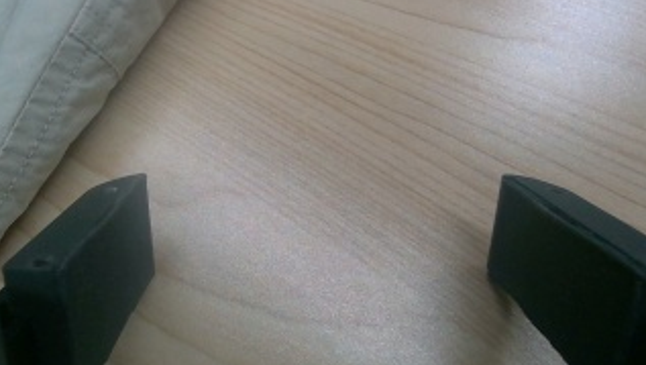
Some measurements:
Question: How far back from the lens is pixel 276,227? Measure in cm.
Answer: 10.6 cm

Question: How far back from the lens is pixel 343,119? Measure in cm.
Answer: 12.3 cm

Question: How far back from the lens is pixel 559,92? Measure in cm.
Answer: 13.3 cm

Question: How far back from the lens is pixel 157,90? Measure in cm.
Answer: 12.3 cm

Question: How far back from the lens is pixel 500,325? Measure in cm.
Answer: 10.0 cm

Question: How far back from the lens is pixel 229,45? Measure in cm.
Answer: 13.3 cm

